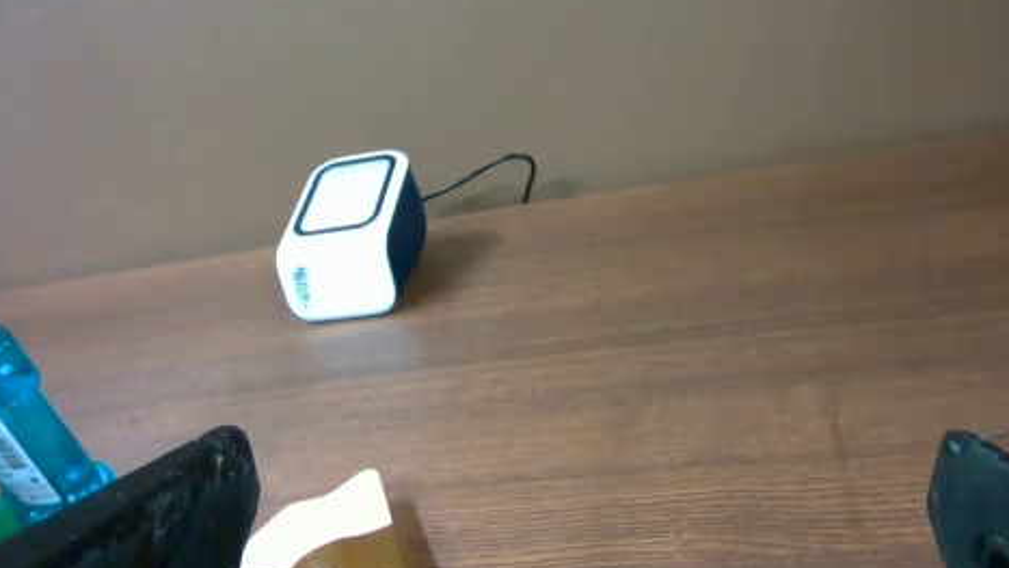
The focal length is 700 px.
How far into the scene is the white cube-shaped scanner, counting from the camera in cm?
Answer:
50
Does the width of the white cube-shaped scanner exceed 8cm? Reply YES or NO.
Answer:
YES
